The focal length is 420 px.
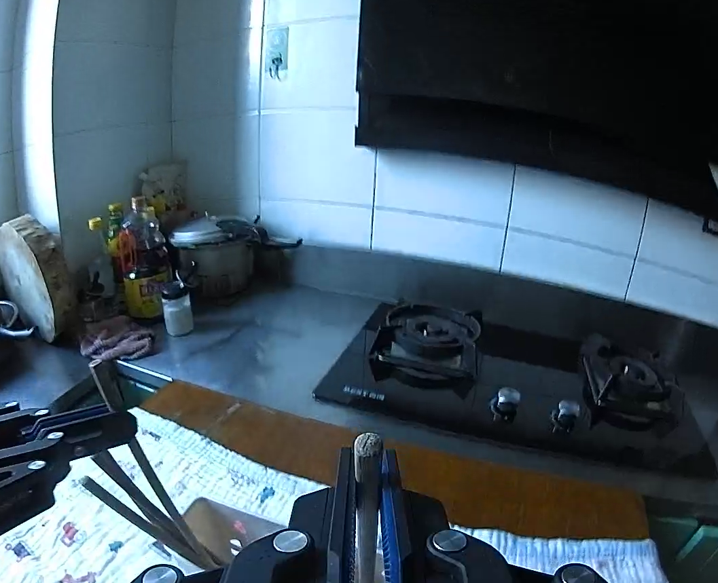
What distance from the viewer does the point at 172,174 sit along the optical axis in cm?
112.6

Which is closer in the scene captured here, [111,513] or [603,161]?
[111,513]

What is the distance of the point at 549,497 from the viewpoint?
18.24 inches

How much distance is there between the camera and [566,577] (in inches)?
2.11

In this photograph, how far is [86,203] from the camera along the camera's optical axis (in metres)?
0.902

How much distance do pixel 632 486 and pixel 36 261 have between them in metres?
1.140

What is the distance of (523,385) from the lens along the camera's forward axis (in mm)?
734

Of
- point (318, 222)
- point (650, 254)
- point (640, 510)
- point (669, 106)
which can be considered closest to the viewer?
point (640, 510)

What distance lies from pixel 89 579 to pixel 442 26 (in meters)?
1.079

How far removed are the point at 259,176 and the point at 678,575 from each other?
4.395 feet

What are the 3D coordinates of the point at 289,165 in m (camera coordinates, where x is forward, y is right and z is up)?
(1.071, -0.181, 0.338)

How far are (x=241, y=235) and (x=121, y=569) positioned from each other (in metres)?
0.791

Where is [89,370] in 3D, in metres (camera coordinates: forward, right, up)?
(0.710, -0.547, -0.140)

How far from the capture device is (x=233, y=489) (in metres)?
0.458

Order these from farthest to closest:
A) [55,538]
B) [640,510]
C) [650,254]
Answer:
[650,254], [640,510], [55,538]

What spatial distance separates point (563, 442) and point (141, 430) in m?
0.663

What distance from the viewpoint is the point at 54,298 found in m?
0.696

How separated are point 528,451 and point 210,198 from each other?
3.524ft

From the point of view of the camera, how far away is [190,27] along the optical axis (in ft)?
3.319

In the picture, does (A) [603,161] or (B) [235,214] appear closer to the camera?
(A) [603,161]

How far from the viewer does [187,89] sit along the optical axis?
1.083 m

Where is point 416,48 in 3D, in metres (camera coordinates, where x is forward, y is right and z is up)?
(0.780, 0.118, 0.525)

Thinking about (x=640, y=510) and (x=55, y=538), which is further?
(x=640, y=510)
